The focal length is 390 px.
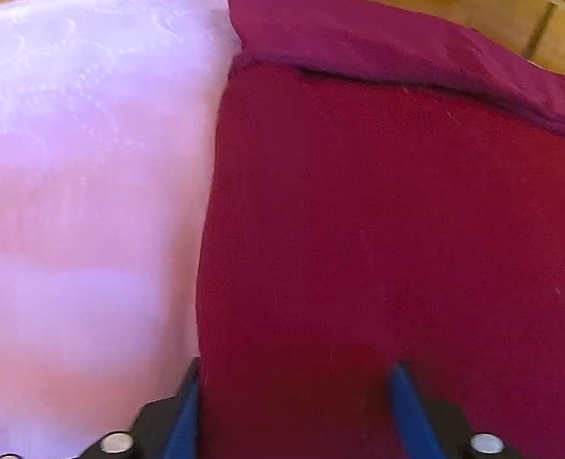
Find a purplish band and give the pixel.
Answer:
(405, 50)

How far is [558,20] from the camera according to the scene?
0.542 metres

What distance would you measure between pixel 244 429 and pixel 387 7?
1.275 ft

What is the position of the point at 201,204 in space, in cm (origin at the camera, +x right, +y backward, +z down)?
(-3.5, -16.9, -1.1)

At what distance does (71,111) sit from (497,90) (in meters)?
0.324

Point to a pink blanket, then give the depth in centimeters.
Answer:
(3,203), 14.8 centimeters

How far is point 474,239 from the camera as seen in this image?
171mm

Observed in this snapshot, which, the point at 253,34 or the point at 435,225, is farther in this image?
the point at 253,34

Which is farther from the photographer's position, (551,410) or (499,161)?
(499,161)

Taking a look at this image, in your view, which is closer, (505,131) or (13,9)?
(505,131)

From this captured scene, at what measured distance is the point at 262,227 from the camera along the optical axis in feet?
0.503

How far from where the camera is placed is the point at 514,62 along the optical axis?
341 millimetres

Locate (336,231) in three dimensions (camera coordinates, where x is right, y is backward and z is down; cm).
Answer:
(2.2, -15.8, 0.1)

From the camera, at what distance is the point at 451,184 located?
0.650 feet

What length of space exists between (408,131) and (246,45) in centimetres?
13.5

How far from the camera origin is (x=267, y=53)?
260mm

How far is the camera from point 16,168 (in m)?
0.165

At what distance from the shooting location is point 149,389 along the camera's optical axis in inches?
4.38

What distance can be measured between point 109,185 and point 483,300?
17.1 centimetres

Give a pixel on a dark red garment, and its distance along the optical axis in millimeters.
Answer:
[399,254], 156 millimeters
